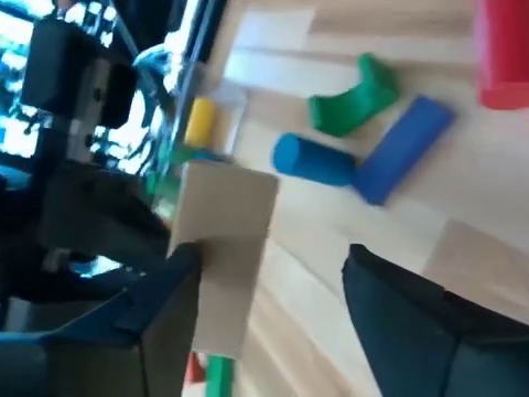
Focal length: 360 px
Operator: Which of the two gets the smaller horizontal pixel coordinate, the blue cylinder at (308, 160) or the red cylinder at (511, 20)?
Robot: the blue cylinder
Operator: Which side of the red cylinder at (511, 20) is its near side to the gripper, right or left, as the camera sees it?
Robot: left
